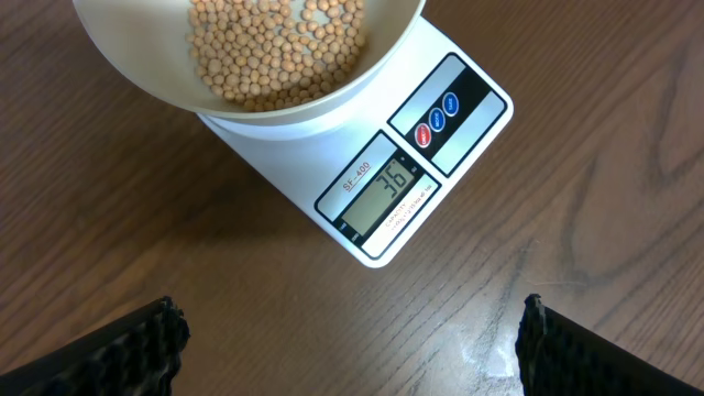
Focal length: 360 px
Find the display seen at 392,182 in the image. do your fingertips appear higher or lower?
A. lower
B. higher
A.
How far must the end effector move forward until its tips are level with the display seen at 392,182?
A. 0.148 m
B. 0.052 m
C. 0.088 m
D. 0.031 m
A.
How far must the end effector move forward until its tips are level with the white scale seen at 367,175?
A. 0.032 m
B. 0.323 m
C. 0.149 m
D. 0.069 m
C.
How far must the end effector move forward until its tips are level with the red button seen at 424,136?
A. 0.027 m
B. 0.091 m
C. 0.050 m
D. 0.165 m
D.
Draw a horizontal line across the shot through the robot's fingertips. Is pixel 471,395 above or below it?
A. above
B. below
B.
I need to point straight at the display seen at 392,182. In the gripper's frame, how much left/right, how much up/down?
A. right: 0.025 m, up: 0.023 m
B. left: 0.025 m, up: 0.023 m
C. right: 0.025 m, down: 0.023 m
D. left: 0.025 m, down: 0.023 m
C.
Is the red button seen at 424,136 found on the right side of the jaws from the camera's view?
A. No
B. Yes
B.
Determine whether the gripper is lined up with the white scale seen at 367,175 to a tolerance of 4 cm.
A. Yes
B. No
A.
